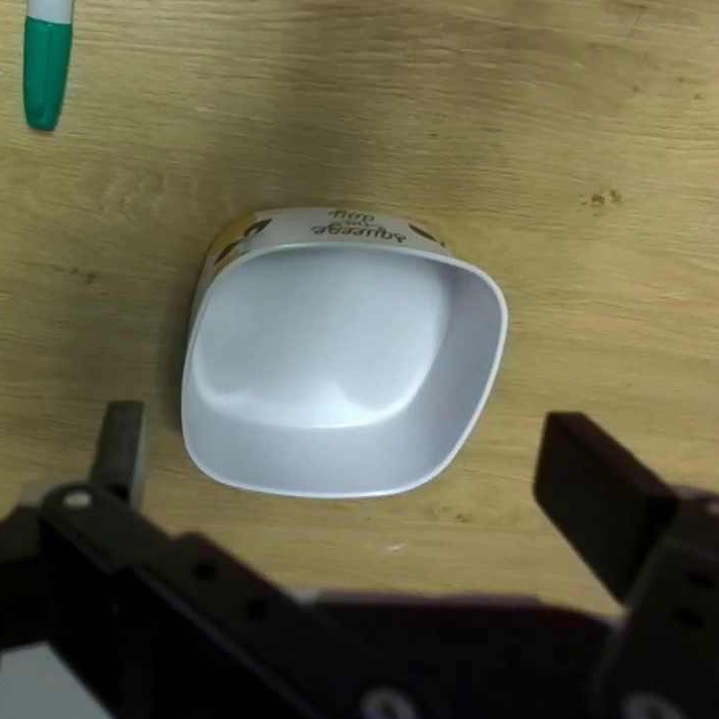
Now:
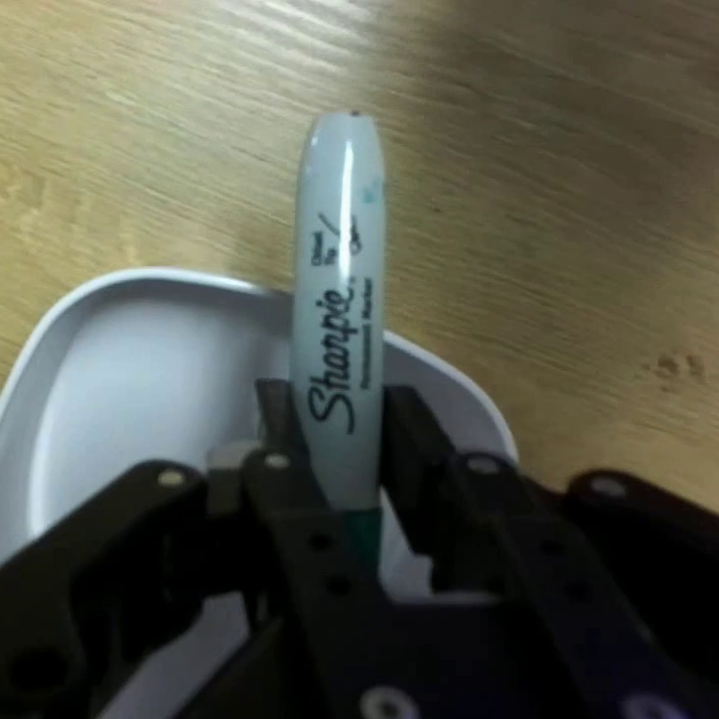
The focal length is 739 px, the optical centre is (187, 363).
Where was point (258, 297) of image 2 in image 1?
[331, 239]
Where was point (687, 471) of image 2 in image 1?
[613, 261]
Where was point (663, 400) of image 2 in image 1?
[594, 221]
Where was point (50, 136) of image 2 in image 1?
[161, 145]
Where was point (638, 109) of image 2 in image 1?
[567, 36]
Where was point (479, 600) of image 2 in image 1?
on the gripper
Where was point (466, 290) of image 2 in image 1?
[459, 181]
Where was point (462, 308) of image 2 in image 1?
[457, 193]
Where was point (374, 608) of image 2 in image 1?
on the gripper
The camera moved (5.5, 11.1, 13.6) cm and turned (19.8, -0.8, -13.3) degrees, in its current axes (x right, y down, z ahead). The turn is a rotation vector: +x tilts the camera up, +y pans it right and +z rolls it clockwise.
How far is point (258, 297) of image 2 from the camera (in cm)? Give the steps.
Same point in image 1: (331, 239)
Lens distortion: small
Without the rotation = (331, 239) rotated by (-19.8, 0.8, 13.3) degrees = (338, 533)
Disparity in y = 533 - 297 = 236 px
Pixels from centre = 533 - 363 = 170 px
Depth = (focal length * move down - pixels from centre * move ahead) / disparity = (739 * 11.1 - 170 * 13.6) / 236 = (8202.9 - 2312) / 236 = 5890.9 / 236 = 25.0 cm
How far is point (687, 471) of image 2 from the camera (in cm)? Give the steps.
Same point in image 1: (613, 261)
Lens distortion: small
Without the rotation = (613, 261) rotated by (-19.8, 0.8, 13.3) degrees = (625, 625)
Disparity in y = 625 - 471 = 154 px
Pixels from centre = 625 - 363 = 262 px
Depth = (focal length * move down - pixels from centre * move ahead) / disparity = (739 * 11.1 - 262 * 13.6) / 154 = (8202.9 - 3563.2) / 154 = 4639.7 / 154 = 30.1 cm
